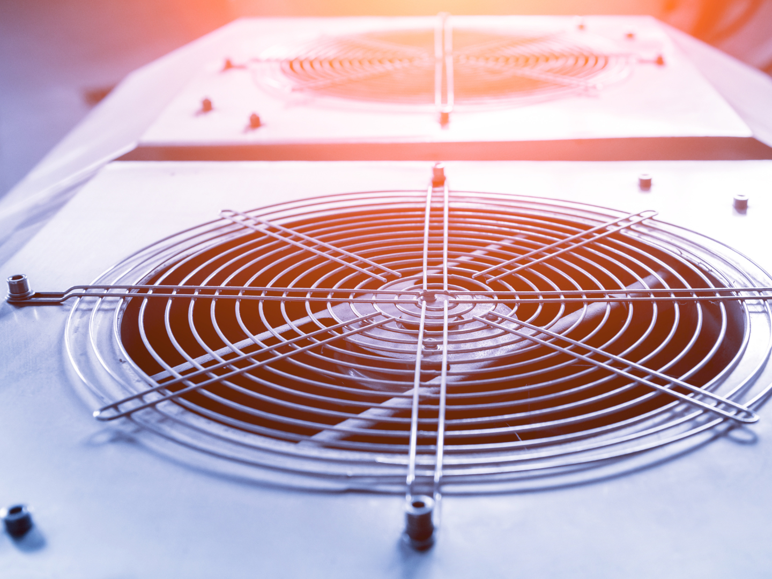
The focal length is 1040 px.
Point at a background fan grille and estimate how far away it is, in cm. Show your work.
Pixel: (470, 66)
Endpoints: (257, 69), (628, 63)
Apparent size = √((628 − 257)² + (69 − 63)²) = 371 px
Actual size ≈ 37.3 cm
Depth = focal length × actual size / apparent size = 1040 × 37.3 / 371 = 104.6 cm
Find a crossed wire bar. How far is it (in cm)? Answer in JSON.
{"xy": [420, 292], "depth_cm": 64.3}
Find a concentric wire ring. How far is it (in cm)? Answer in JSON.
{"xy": [371, 331], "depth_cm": 67.1}
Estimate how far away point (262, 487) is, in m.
0.51
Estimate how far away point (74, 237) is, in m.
0.71
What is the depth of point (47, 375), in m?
0.57
